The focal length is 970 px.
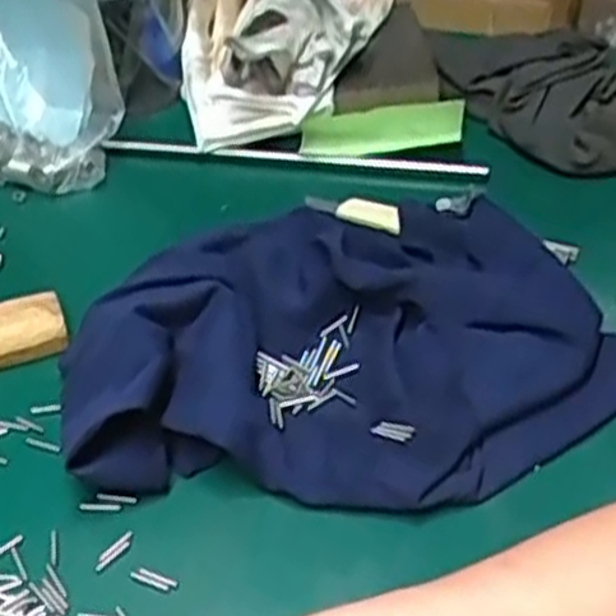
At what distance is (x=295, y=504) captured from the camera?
40.8 cm

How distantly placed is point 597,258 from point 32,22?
0.35m

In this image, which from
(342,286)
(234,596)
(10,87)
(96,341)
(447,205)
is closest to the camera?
(234,596)

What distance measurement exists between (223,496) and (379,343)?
104mm

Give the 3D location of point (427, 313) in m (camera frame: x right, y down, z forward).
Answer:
(0.055, 0.003, 0.454)

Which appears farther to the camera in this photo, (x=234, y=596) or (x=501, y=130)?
(x=501, y=130)

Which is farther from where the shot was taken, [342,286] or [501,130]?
[501,130]

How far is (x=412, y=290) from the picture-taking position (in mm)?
459

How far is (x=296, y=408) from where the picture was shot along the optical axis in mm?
442

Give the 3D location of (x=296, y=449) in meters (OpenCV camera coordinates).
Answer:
(-0.005, 0.062, 0.420)

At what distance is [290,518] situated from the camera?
405 millimetres

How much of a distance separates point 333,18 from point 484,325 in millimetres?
258

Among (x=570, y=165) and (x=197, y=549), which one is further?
(x=570, y=165)

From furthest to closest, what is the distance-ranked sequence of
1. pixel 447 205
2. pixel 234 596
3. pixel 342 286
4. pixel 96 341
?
1. pixel 447 205
2. pixel 342 286
3. pixel 96 341
4. pixel 234 596

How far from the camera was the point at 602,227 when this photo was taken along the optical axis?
1.729 ft

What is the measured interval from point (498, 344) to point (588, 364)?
4.3cm

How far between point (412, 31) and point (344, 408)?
309 millimetres

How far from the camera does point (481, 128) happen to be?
61.4 centimetres

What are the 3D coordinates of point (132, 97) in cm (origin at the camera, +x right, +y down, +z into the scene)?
(-11.5, -13.7, 64.2)

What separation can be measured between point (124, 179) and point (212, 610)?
299 millimetres

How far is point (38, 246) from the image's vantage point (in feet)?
1.81

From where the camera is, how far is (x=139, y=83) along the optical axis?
2.105 ft

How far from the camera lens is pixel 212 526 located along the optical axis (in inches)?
15.88
